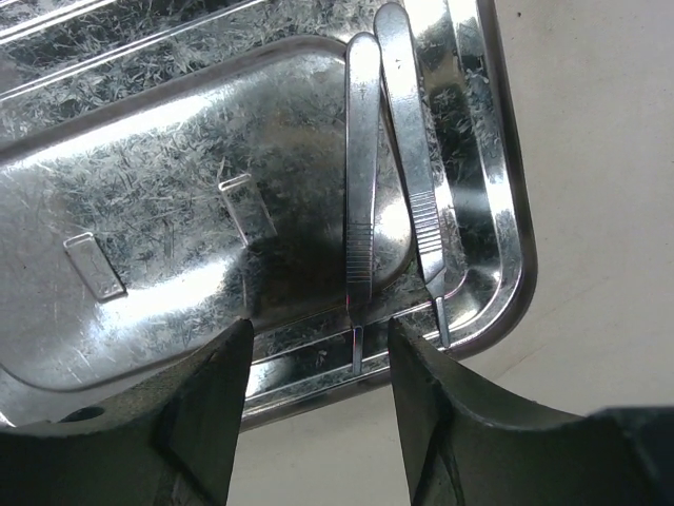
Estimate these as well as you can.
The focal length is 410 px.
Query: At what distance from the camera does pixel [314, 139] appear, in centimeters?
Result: Somewhere near 13.8 cm.
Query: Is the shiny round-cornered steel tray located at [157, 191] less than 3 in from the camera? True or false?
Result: false
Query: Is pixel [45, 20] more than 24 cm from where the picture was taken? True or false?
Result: false
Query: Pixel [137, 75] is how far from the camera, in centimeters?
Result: 12.7 cm or so.
